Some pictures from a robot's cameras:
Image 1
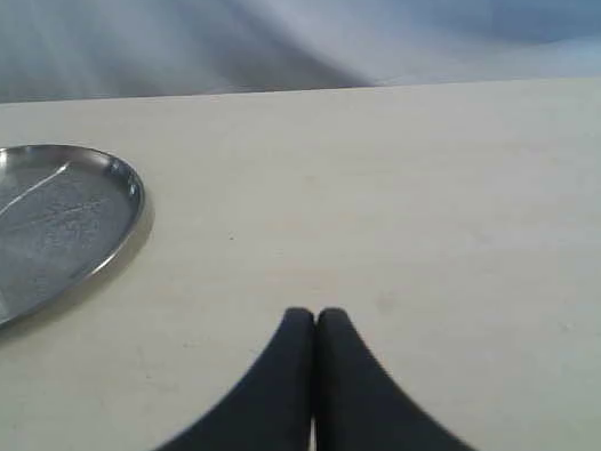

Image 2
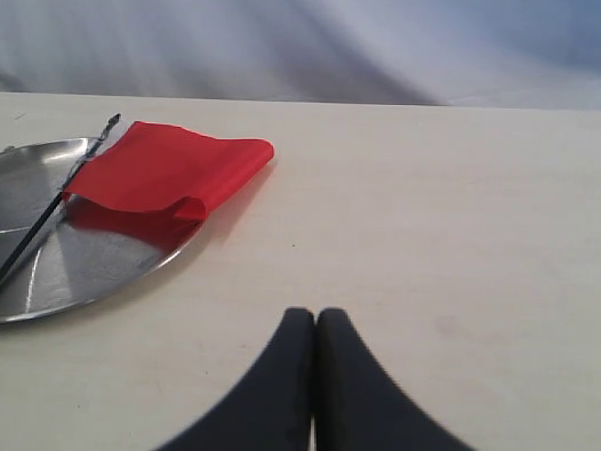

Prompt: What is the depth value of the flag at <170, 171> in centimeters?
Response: About 50 cm

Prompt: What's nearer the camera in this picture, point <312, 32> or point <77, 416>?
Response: Point <77, 416>

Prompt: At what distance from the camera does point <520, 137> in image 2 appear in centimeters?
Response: About 59 cm

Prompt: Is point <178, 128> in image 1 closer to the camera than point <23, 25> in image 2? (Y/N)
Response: Y

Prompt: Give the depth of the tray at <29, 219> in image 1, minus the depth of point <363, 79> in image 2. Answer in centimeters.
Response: -65 cm

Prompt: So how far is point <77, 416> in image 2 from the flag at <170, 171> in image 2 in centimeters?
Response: About 23 cm

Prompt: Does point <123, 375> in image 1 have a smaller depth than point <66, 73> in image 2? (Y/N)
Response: Y

